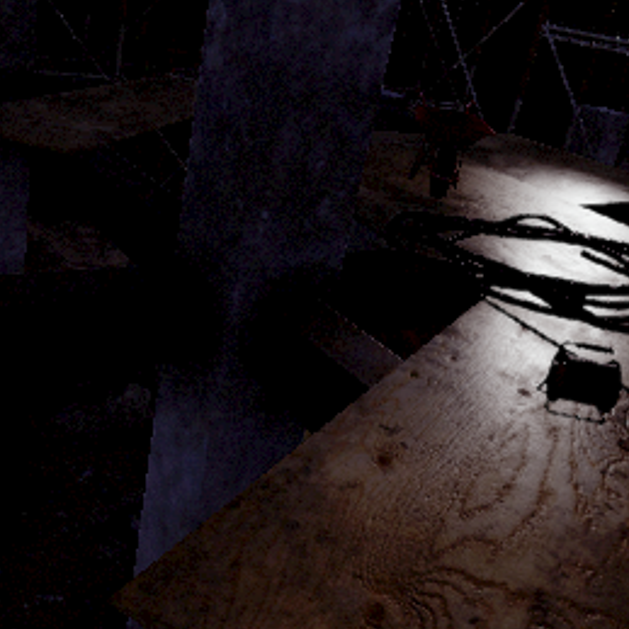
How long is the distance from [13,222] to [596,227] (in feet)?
18.4

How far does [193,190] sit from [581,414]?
2.03 m

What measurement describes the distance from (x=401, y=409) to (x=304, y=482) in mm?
663

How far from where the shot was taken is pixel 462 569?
218 cm

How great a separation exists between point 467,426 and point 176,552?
131 centimetres

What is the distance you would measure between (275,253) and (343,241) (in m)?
0.40

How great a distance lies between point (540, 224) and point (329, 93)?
2.73m

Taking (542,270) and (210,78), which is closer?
(210,78)

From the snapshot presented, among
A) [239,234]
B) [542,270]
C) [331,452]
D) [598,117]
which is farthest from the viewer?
[598,117]

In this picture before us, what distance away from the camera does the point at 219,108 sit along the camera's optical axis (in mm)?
3517

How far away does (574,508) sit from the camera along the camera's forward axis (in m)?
2.57

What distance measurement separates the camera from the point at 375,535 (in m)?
2.23

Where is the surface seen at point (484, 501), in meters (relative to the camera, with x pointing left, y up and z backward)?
(-0.53, -0.59, -2.50)

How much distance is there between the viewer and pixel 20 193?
7818 millimetres

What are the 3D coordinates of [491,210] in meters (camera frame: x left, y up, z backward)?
(-1.27, 0.76, -5.75)

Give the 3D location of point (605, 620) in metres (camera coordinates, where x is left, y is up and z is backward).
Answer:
(-0.76, -0.80, -2.12)

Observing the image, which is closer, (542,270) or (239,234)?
(239,234)

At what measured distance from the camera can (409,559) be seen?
2.17 metres

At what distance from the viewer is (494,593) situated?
212 cm

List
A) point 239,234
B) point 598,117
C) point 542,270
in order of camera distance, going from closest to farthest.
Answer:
point 239,234
point 542,270
point 598,117

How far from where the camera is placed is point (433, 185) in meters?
5.61

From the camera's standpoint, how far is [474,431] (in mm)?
2891
